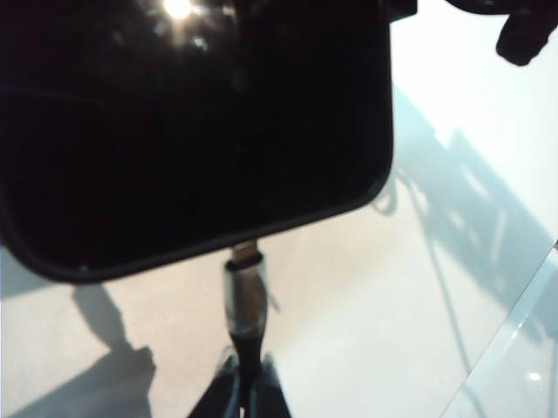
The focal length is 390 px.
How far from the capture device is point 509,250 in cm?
30.9

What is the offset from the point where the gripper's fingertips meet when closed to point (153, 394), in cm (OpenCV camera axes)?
(-4.1, 3.2, 5.5)

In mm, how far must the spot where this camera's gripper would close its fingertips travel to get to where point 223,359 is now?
79

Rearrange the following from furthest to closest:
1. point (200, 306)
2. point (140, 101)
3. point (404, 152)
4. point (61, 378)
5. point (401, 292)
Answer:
point (404, 152)
point (401, 292)
point (200, 306)
point (61, 378)
point (140, 101)

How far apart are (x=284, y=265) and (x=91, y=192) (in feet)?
0.47

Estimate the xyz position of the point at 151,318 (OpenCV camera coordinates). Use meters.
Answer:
(-0.053, 0.043, 0.156)

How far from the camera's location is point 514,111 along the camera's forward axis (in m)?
0.38

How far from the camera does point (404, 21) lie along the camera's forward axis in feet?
1.04

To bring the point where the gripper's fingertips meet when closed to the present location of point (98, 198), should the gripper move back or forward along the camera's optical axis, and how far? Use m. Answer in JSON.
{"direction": "back", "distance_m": 0.034}

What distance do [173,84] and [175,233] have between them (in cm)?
2.5

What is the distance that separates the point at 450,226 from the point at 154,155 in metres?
0.25

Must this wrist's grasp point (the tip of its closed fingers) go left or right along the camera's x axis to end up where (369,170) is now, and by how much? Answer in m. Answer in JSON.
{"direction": "right", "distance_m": 0.028}

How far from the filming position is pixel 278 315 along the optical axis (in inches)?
7.37

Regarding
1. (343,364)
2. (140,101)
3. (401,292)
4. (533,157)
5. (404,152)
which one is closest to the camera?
(140,101)

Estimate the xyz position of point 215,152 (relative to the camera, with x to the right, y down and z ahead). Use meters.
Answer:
(-0.012, -0.010, 0.070)

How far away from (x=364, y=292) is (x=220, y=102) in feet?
0.56

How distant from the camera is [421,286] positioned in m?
0.24

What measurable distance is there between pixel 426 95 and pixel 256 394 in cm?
28.1

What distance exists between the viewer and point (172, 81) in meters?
0.07

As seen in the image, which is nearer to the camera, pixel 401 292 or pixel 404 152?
pixel 401 292

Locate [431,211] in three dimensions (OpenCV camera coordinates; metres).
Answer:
(0.098, 0.001, 0.270)

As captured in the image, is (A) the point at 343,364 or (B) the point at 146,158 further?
(A) the point at 343,364

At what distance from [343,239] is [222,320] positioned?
84 mm

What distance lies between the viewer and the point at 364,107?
0.09m

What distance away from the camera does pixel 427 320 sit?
0.24 meters

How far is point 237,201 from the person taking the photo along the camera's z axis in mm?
72

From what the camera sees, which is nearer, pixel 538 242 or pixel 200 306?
pixel 200 306
